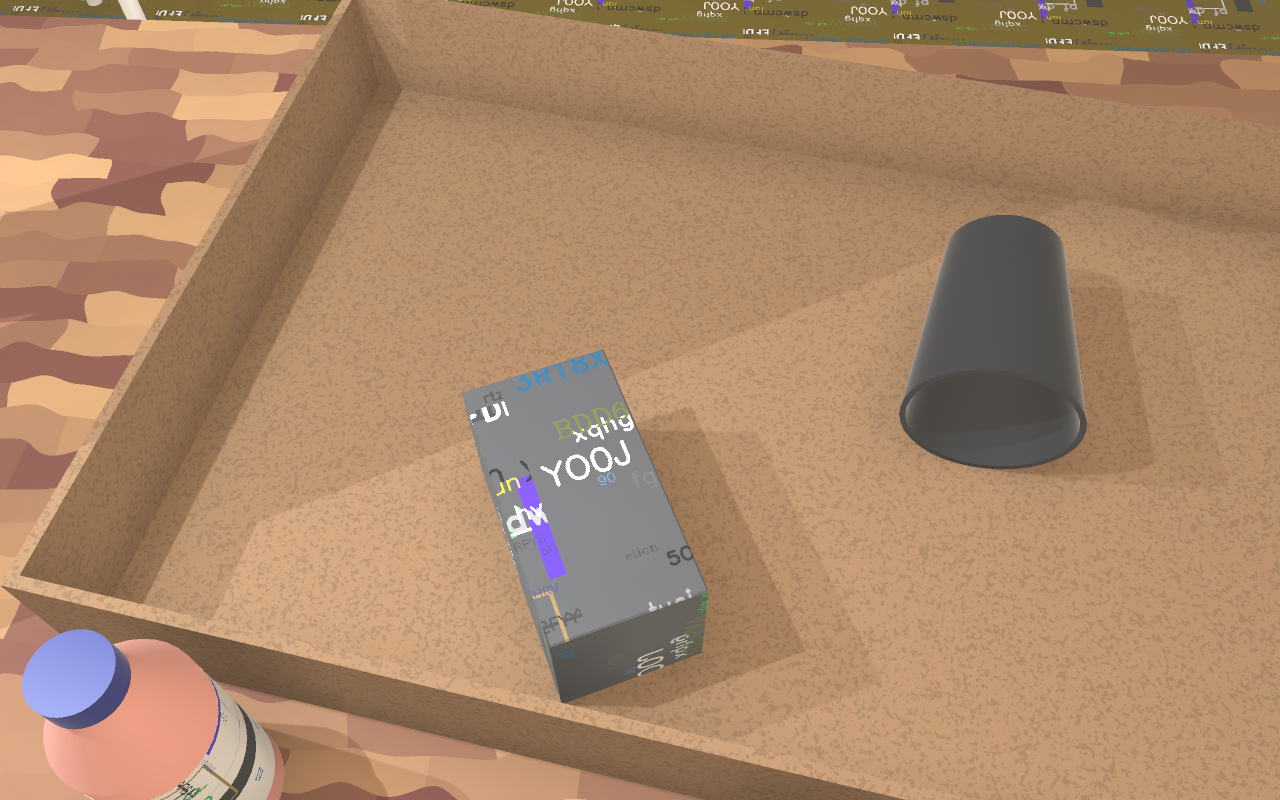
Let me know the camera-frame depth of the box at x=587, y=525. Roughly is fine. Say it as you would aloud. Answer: Forty-eight centimetres
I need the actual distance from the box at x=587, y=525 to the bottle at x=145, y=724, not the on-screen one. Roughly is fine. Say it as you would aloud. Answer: Eighteen centimetres
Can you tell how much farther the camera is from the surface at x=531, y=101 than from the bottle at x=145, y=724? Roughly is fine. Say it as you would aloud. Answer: Thirty-three centimetres
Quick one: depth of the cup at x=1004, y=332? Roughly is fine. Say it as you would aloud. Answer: Fifty-two centimetres
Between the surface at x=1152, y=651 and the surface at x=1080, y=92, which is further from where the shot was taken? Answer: The surface at x=1080, y=92
